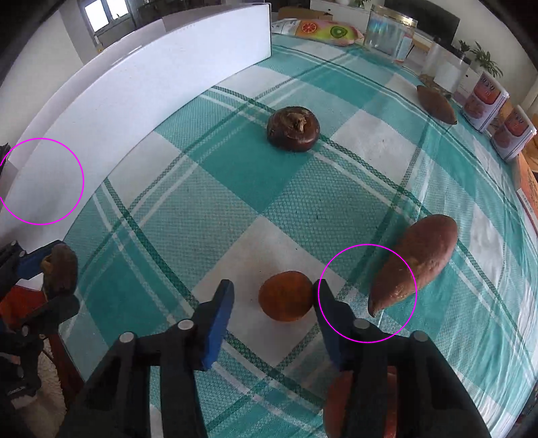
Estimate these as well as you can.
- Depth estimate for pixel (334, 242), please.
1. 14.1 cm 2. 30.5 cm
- 1
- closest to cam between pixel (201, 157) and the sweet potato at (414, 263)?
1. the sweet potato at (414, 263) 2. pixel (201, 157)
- 1
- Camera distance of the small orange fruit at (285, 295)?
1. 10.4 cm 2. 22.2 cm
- 1
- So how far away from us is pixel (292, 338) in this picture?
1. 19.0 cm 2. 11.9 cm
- 2
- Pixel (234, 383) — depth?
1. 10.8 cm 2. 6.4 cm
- 1
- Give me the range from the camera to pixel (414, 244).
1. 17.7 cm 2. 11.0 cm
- 2
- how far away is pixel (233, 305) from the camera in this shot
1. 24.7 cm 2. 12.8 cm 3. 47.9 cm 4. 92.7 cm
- 2
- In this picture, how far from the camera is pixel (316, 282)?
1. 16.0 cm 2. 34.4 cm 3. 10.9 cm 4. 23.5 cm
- 3
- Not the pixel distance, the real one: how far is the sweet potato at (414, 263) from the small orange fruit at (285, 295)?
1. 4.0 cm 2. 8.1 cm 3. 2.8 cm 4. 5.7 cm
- 2
